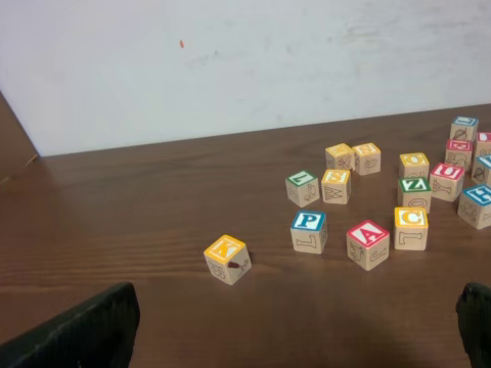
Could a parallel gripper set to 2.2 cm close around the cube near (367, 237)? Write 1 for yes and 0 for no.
0
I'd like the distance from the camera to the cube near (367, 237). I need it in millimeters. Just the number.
303
